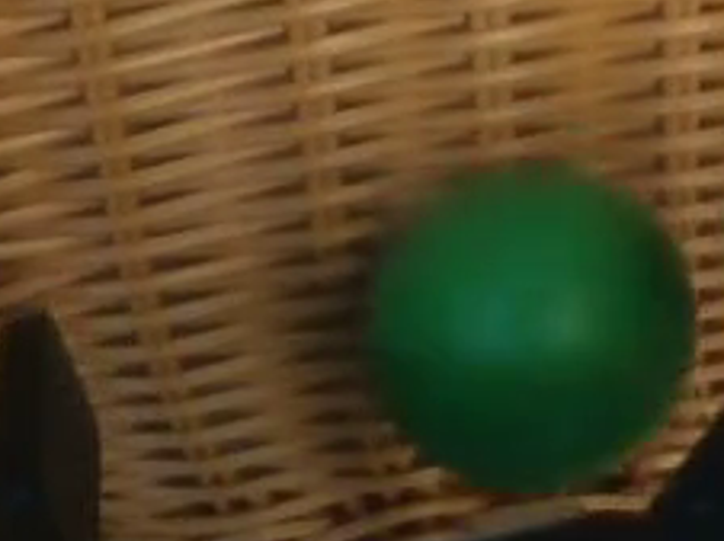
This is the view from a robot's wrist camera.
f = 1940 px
If the green ball slid sideways at a constant speed, which way, right or left, would get it out of the photo sooner?
Right.
Poking the green ball so it moves away from the image's vertical centre line: left or right side?
Left.
